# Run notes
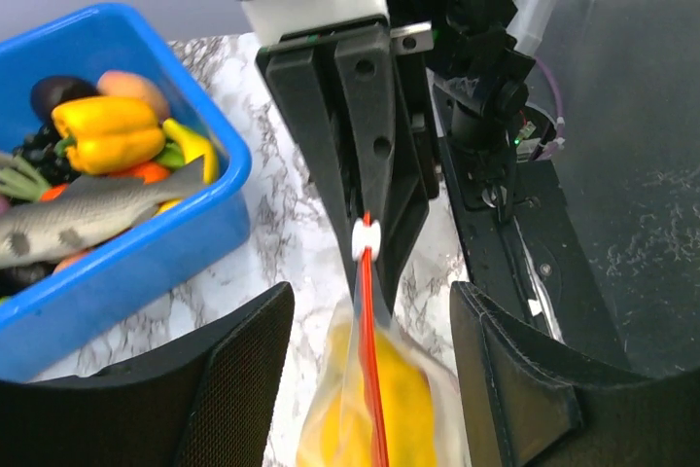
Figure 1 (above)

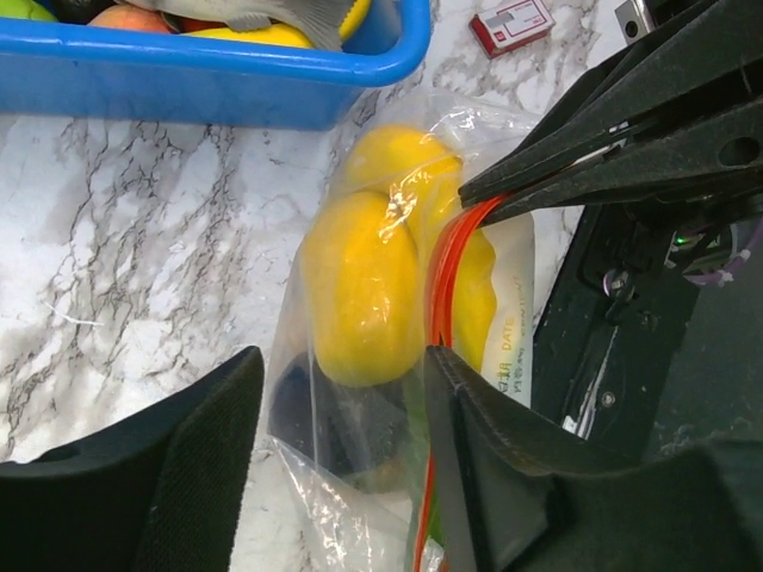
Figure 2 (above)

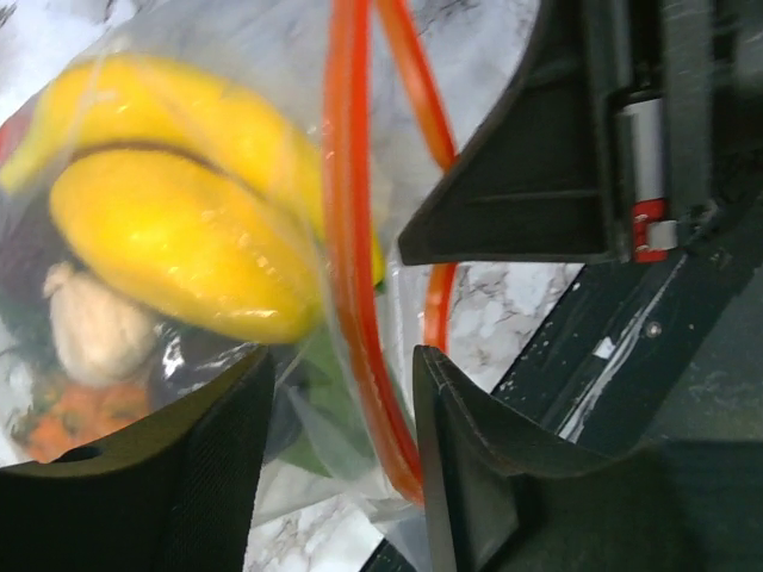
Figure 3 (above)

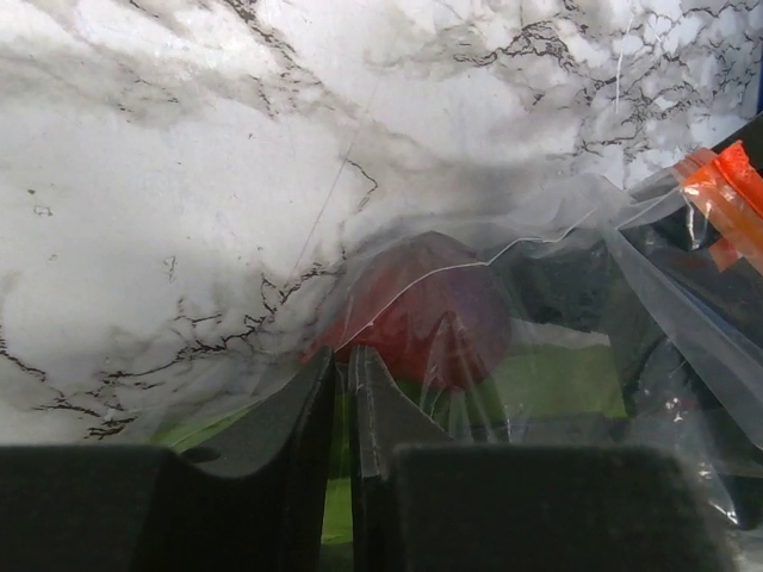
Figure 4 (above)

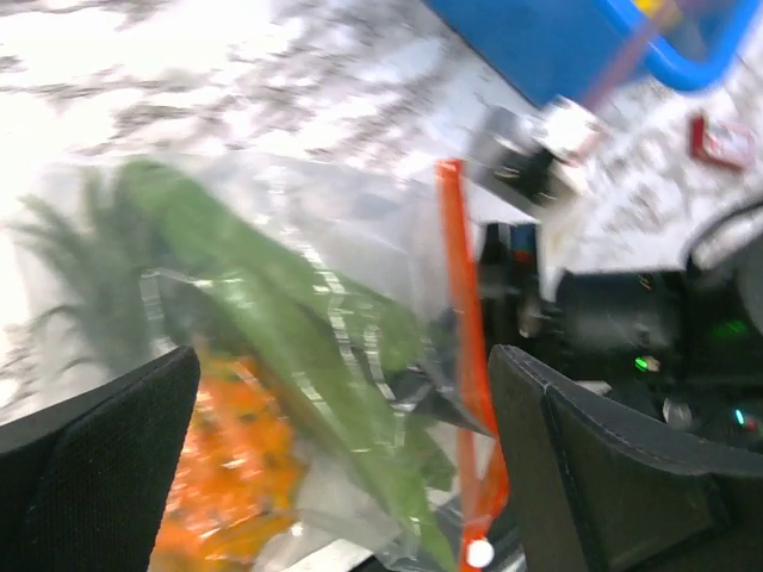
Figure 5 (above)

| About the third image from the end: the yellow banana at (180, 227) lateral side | left |
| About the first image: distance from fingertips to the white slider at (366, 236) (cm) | 4 |
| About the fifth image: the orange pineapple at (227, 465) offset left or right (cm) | left: 5 |
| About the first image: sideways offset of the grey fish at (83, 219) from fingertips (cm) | left: 26 |
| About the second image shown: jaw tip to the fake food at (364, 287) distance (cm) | 6 |
